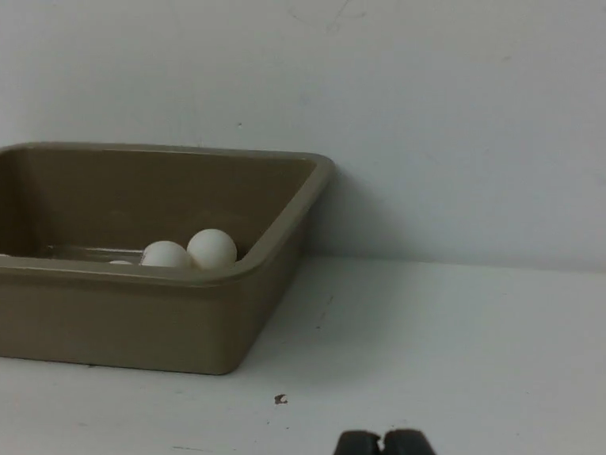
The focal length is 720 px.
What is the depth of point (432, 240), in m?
0.615
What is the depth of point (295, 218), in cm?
47.9
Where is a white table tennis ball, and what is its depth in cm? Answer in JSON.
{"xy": [211, 246], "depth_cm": 57.8}
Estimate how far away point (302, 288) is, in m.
0.591
